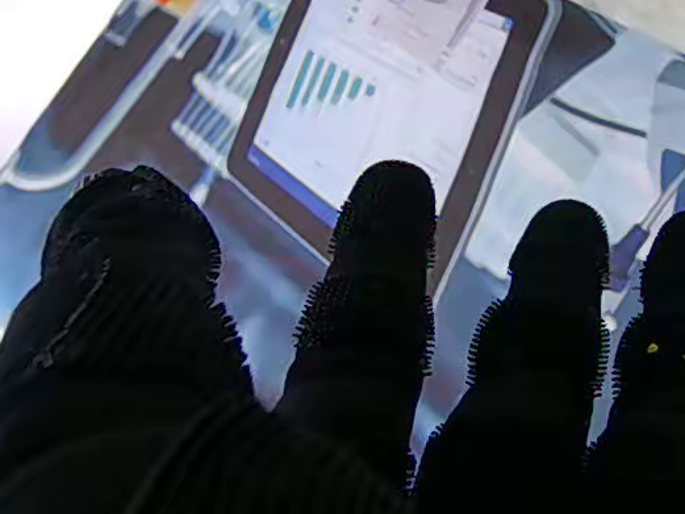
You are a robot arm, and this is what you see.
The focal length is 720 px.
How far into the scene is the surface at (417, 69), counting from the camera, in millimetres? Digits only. 820
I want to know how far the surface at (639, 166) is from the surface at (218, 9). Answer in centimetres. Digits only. 66.0
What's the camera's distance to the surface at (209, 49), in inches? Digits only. 40.4
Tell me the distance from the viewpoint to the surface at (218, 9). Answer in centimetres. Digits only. 103.7
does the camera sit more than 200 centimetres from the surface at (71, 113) no
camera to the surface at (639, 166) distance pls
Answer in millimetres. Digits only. 634
